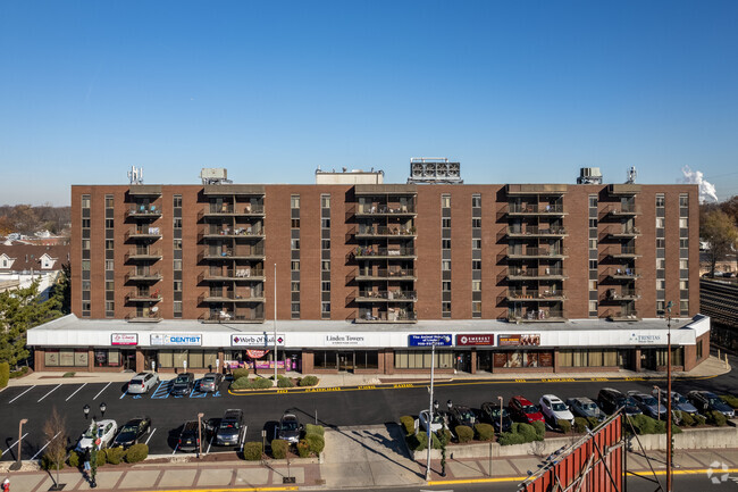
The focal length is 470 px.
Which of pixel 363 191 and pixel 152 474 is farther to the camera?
pixel 363 191

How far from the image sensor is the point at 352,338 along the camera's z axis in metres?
47.1

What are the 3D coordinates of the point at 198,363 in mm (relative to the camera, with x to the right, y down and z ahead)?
(-17990, 12312, 49156)

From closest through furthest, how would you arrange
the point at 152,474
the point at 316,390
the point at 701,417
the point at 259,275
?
the point at 152,474 → the point at 701,417 → the point at 316,390 → the point at 259,275

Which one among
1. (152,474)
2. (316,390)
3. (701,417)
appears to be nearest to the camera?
(152,474)

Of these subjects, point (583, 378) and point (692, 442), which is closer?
point (692, 442)

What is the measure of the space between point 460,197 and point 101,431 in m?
39.5

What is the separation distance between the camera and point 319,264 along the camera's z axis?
52.2 meters

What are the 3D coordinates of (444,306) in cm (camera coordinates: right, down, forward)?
(853, 680, 5275)

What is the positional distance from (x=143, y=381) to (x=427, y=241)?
31.5 meters

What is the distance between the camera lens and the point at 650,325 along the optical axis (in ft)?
168

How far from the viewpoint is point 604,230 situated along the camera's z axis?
53.2 m

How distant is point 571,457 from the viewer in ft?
52.1

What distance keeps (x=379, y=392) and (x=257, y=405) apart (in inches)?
438

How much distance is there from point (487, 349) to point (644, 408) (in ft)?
49.8

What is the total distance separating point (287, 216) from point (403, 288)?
15.2 metres

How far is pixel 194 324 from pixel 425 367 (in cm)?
2538

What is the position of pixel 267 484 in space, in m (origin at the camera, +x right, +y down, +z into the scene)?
(-5.96, 13.99, 27.39)

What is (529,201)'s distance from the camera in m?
52.9

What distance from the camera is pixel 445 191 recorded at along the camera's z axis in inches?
2062

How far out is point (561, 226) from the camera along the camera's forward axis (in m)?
52.6

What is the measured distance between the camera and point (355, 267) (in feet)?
172

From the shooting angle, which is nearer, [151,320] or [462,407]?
[462,407]
